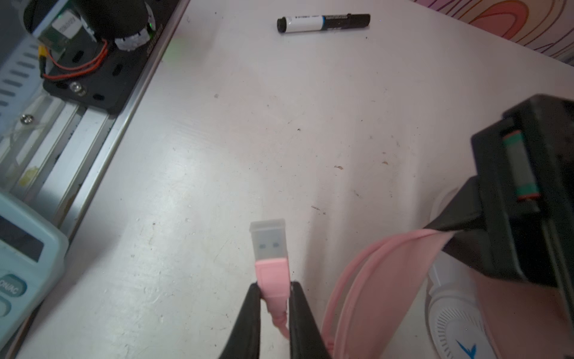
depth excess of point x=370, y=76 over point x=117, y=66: 71 mm.
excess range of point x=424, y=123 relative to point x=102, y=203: 94 mm.
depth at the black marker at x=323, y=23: 284 mm.
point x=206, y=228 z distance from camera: 199 mm.
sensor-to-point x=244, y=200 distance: 212 mm.
